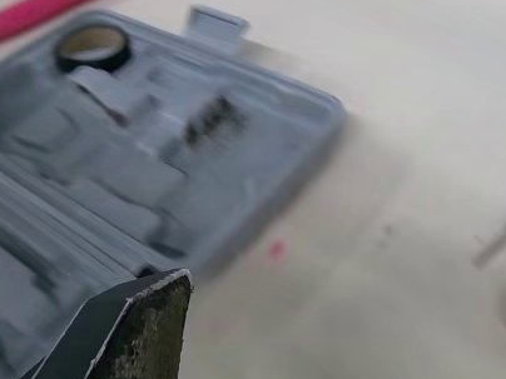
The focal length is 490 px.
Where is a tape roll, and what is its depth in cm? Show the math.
Pixel: (100, 45)
Opposite edges: (55, 48), (130, 48)
Span in pixels = 130 - 55 = 75 px
Physical span ≈ 4.6 cm
Distance = focal length * physical span / span in pixels = 490 * 4.6 / 75 = 30.1 cm
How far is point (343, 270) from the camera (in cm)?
20.2
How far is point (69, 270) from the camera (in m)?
0.201
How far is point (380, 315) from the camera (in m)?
0.190
